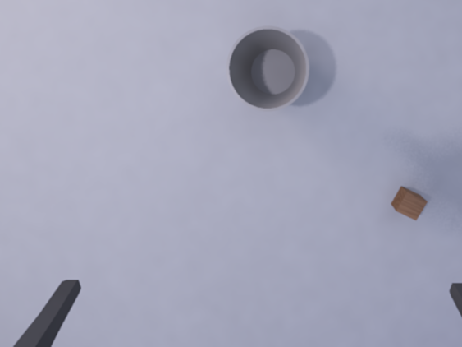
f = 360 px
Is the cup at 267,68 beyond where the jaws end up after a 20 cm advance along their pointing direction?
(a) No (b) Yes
(b)
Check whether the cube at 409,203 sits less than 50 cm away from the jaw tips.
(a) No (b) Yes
(b)
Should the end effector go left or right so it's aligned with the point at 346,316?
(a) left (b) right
(b)
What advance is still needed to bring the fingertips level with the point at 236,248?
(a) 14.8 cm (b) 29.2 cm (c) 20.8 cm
(b)
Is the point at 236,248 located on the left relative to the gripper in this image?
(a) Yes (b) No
(a)
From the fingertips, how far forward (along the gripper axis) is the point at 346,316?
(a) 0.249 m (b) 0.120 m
(a)
